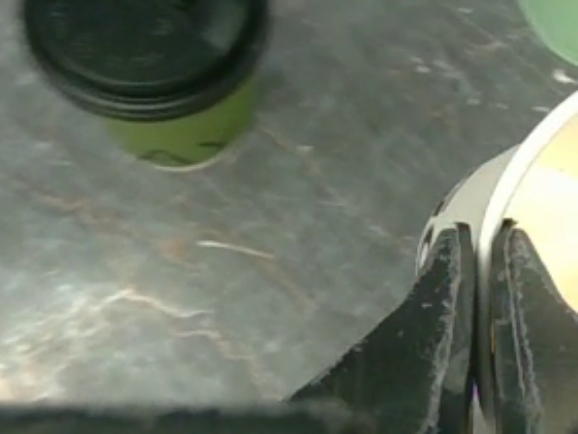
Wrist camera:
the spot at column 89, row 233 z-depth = 44 cm.
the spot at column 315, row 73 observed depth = 46 cm.
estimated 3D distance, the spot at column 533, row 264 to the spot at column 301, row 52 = 36 cm.
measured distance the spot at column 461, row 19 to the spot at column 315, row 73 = 8 cm.
